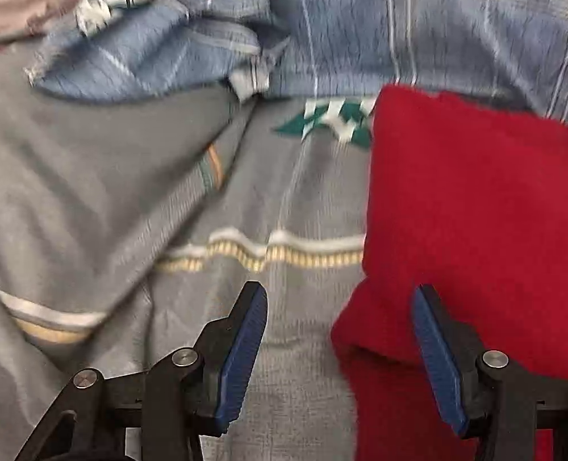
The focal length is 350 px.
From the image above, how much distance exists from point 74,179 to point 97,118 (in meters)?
0.046

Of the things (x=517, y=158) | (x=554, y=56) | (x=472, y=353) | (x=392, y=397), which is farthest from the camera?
(x=554, y=56)

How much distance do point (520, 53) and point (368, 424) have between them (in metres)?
0.261

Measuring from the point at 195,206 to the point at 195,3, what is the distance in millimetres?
166

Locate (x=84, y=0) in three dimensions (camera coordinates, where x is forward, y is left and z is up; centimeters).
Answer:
(20.5, 17.4, 18.0)

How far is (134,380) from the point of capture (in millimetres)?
81

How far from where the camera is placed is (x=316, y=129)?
23.5 centimetres

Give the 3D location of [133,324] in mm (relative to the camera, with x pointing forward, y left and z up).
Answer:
(173, 83, -51)

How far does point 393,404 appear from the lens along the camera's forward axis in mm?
119

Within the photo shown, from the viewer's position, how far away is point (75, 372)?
15.5 centimetres

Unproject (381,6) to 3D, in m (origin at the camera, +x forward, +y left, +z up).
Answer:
(0.215, -0.069, 0.169)

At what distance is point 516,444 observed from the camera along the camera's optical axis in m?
0.046

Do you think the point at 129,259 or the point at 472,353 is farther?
the point at 129,259

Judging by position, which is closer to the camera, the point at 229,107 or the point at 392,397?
the point at 392,397

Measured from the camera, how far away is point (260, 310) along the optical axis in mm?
116

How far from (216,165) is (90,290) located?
0.120 m

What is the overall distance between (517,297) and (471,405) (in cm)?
7.8

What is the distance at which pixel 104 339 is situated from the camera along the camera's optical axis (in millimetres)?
166

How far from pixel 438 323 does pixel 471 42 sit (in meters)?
0.219

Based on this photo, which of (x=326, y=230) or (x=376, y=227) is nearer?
(x=376, y=227)

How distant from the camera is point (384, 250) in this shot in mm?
147

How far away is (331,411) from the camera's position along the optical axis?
0.130m

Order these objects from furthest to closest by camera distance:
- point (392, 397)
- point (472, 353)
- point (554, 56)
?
1. point (554, 56)
2. point (392, 397)
3. point (472, 353)
